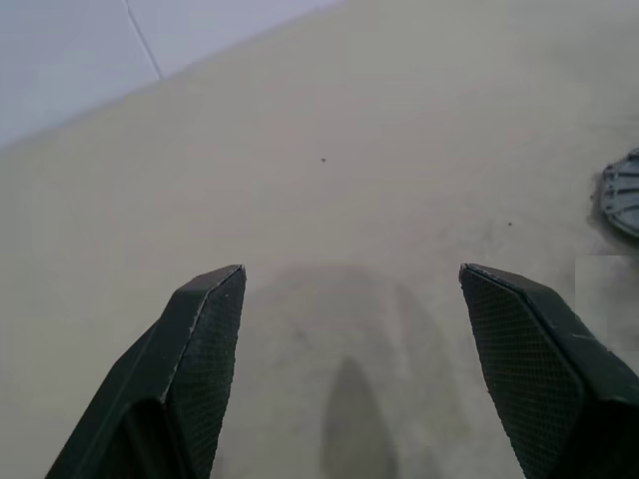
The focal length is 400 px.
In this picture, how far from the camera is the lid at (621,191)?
Approx. 7.3 inches

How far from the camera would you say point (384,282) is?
Approx. 7.6 inches

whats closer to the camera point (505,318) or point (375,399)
Point (505,318)

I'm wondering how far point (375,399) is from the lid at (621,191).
Approx. 6.0 inches

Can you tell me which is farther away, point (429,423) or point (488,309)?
Point (429,423)

